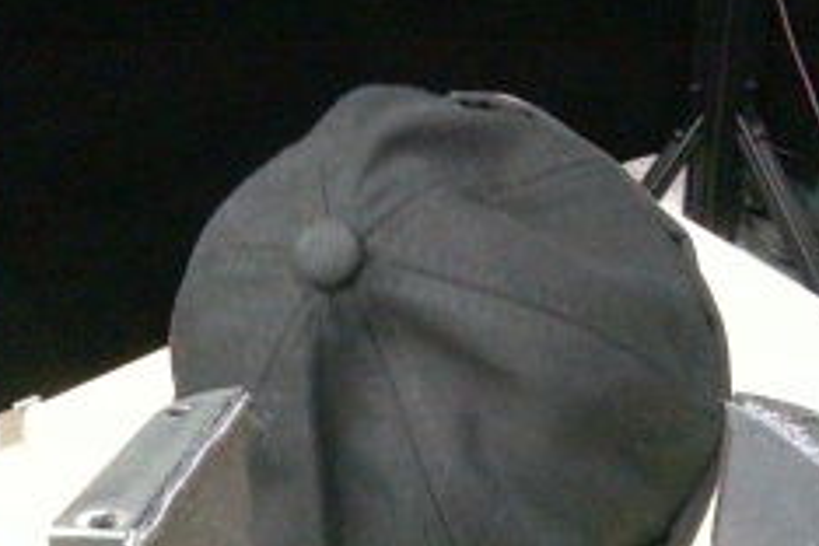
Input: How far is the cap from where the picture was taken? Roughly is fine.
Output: 0.18 meters
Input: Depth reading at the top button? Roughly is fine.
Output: 0.17 meters
